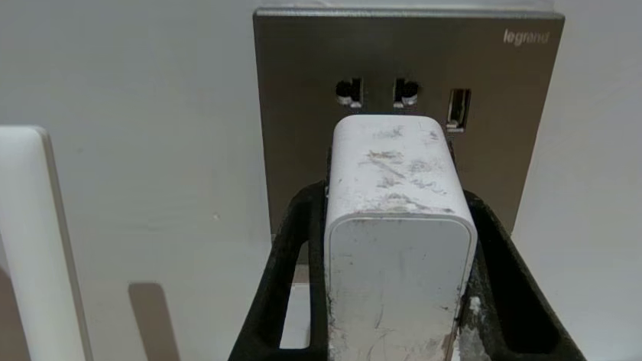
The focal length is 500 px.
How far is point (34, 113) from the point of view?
0.162m

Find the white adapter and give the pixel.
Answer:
(399, 261)

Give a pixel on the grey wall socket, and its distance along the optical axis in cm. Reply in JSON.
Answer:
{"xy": [312, 93], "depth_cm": 14.5}

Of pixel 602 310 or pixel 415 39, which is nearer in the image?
pixel 415 39

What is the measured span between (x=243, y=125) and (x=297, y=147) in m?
0.021

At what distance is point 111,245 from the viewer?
0.610ft

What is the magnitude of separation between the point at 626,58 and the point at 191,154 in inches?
5.46

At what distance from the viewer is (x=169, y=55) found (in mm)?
152

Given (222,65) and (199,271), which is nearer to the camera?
(222,65)

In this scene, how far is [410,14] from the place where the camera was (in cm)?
13.5

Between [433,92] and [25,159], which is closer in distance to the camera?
[25,159]

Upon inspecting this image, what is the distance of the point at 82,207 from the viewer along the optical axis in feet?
0.586

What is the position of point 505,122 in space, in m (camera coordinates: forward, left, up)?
(0.150, -0.056, 0.017)

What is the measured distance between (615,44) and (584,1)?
17 mm

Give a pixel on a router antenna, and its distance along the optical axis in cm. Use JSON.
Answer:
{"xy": [38, 285], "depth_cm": 11.7}

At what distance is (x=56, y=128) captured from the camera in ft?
0.539

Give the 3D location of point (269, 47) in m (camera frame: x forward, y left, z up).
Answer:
(0.139, 0.014, 0.036)

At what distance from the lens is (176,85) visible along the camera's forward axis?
0.156 m

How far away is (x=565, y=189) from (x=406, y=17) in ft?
0.279

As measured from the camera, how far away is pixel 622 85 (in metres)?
0.152
